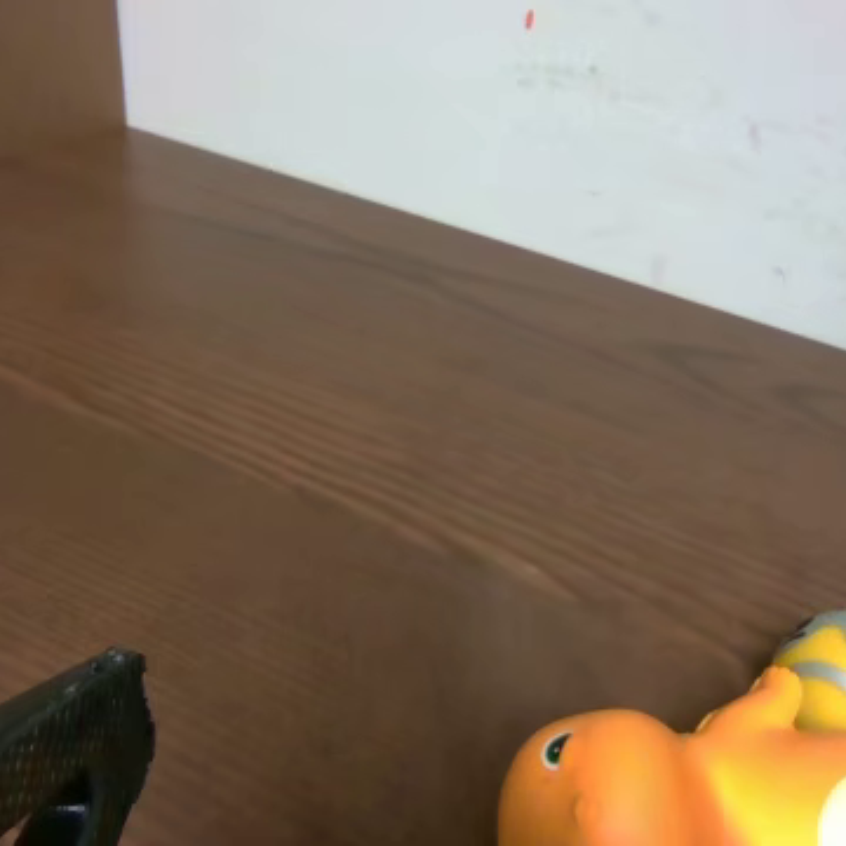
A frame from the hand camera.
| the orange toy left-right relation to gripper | right |
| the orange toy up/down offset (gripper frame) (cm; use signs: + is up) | -10.9 |
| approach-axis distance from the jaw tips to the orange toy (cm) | 7.4 |
